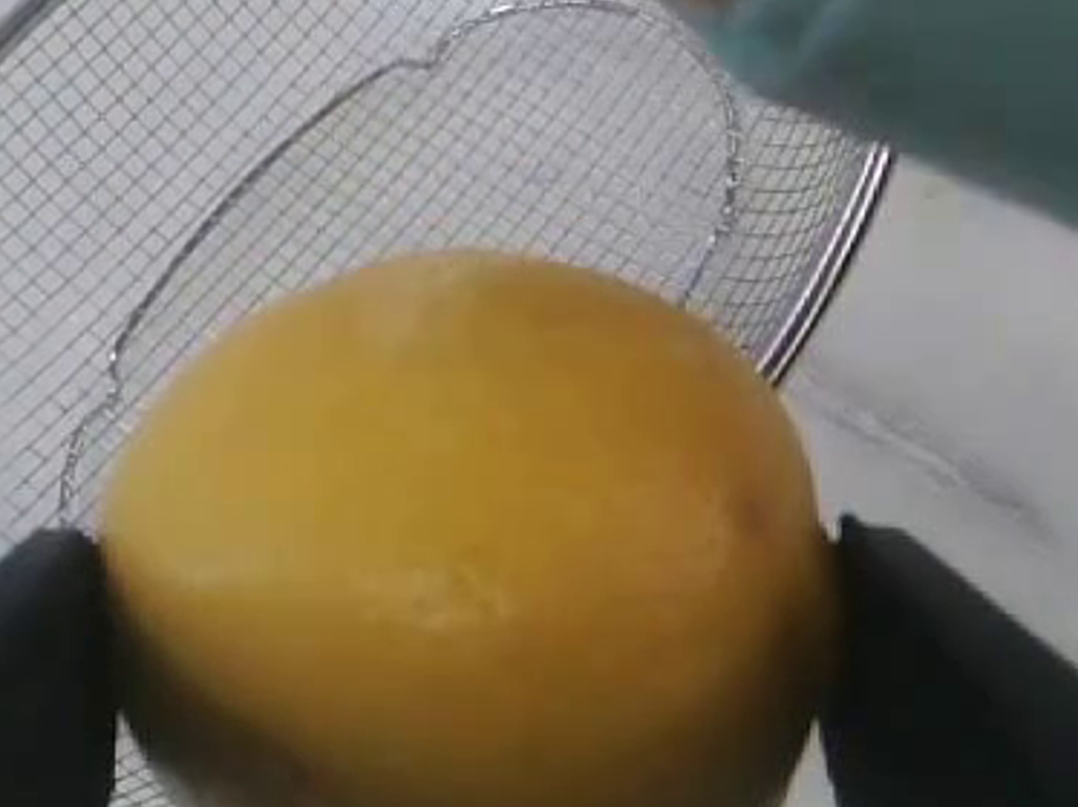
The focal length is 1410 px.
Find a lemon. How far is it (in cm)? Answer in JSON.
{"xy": [468, 551], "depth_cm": 9.5}
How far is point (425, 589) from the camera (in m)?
0.095
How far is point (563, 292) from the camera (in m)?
0.113
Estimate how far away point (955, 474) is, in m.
0.321
